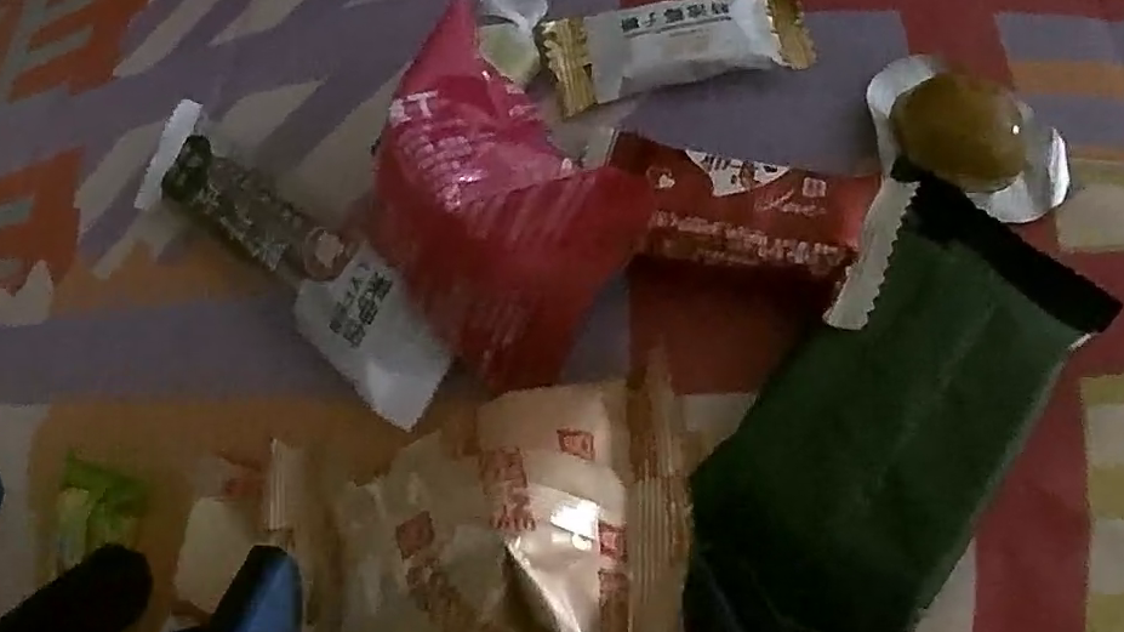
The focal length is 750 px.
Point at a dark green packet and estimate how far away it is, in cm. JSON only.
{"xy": [848, 494], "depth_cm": 11.3}
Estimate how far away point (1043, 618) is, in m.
0.105
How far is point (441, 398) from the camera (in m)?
0.153
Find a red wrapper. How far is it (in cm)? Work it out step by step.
Pixel: (505, 237)
Opposite edges: (393, 103), (587, 308)
Apparent size = sqrt((587 - 393)^2 + (308 - 103)^2) = 282 px
True size ≈ 4.9 cm
Distance = focal length * true size / apparent size = 750 * 4.9 / 282 = 13.0 cm
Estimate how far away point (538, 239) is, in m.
0.118
